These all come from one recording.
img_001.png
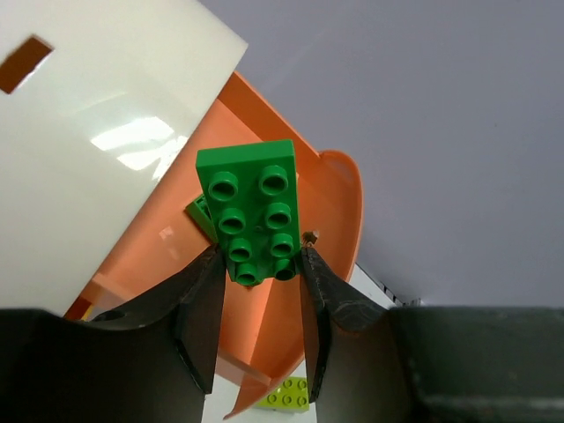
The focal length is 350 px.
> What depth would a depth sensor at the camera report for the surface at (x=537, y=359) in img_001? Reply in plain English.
About 3.0cm.
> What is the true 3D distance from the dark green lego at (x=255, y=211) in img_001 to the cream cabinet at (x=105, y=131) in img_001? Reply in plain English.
Roughly 6.0cm in a straight line.
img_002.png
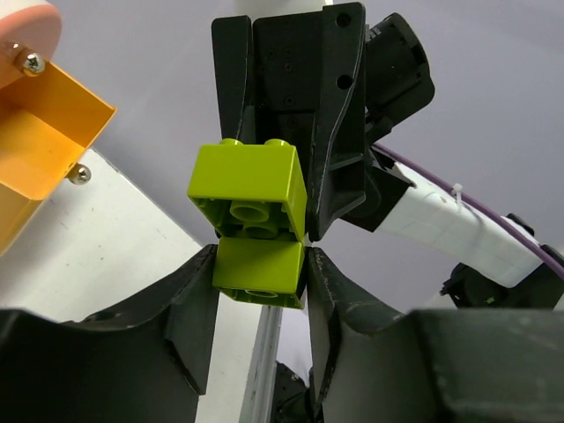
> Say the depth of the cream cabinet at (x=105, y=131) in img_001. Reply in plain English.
It's about 12.2cm away.
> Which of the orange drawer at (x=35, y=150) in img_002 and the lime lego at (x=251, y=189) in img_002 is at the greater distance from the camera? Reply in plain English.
The orange drawer, it's more distant.
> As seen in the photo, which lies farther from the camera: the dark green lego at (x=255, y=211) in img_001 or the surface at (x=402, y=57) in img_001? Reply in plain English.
The surface at (x=402, y=57) in img_001, I'd say.
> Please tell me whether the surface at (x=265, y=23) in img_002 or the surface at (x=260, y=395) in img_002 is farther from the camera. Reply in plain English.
The surface at (x=260, y=395) in img_002 is the more distant one.
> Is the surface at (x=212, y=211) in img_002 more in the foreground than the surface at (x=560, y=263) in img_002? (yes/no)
yes
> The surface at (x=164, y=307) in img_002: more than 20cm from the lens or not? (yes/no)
no
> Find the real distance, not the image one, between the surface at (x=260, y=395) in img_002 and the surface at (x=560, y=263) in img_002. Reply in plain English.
Best guess: 44.1cm.
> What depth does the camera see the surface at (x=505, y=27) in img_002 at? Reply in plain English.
I'd estimate 53.5cm.
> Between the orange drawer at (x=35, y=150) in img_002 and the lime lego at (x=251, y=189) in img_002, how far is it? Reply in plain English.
Just about 40.5cm.
